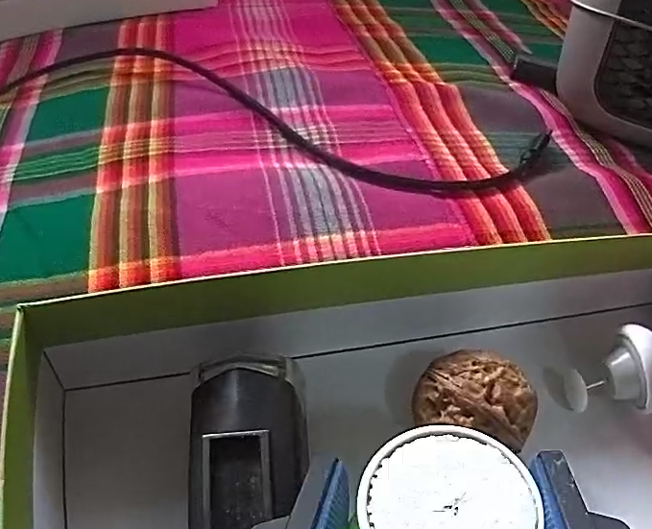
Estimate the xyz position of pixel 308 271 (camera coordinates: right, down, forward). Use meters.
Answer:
(-0.004, 0.002, 0.137)

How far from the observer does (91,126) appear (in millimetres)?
233

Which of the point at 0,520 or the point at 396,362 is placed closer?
the point at 0,520

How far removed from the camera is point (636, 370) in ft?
0.461

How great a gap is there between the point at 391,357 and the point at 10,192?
0.156m

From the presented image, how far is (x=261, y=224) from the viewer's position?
19.4 cm

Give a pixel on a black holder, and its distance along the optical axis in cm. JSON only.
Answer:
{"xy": [245, 435], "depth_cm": 12.0}

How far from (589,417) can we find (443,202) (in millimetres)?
94

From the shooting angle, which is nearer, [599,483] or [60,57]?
[599,483]

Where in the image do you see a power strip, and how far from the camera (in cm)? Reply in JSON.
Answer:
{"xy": [43, 3], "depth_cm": 29.0}

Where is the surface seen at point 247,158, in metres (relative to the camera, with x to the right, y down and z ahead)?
(-0.030, -0.039, 0.219)

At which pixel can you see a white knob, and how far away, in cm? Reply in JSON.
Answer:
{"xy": [629, 372], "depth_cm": 14.1}

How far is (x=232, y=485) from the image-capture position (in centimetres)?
11.4

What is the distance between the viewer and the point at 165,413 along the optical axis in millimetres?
146

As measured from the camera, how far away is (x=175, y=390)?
0.150 m

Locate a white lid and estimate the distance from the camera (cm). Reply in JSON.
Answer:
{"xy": [451, 512], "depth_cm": 9.3}

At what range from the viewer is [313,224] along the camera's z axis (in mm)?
195

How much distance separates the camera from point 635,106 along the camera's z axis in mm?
235

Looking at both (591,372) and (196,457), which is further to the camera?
(591,372)

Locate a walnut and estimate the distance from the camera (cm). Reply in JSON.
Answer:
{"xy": [475, 394], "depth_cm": 12.8}

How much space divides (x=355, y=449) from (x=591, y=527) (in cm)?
6.9

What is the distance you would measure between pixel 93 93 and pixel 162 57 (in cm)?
3.6
